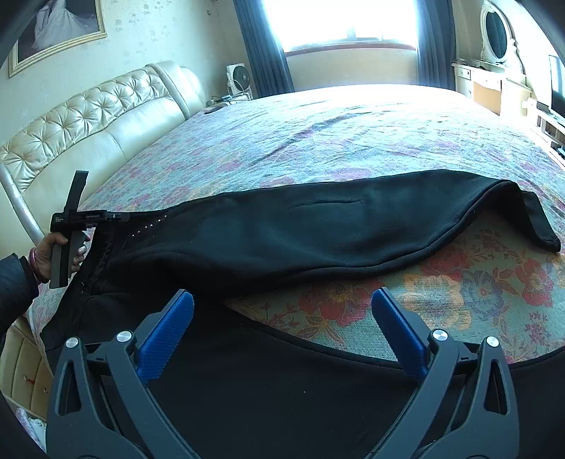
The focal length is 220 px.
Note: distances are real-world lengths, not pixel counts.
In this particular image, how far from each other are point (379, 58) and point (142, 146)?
289.3 centimetres

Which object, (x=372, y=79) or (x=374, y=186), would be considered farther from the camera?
(x=372, y=79)

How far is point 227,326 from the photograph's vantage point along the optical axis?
7.45 inches

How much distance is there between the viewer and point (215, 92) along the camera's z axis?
6.770 ft

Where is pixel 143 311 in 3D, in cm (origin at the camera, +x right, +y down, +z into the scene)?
(-17.5, 10.3, 21.5)

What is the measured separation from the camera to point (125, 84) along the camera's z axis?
92.3 centimetres

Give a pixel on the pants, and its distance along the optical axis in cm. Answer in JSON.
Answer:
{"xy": [318, 240], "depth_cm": 24.2}

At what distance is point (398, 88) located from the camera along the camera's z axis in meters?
0.95

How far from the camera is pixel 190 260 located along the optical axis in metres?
0.21

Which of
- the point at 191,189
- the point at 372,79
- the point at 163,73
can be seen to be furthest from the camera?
the point at 372,79

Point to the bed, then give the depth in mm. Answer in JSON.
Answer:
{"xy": [353, 141], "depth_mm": 444}

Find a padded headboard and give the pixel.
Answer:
(88, 124)

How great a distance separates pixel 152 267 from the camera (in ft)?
0.73

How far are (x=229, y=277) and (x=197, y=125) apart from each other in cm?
118.9

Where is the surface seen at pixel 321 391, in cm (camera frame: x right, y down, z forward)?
(2.9, 12.5, 13.2)

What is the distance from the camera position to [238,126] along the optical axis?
0.76 meters

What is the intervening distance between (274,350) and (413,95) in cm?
114.8

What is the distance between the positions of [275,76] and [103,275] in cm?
305.6

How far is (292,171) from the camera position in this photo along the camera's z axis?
391 mm

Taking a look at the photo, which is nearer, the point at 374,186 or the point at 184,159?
the point at 374,186
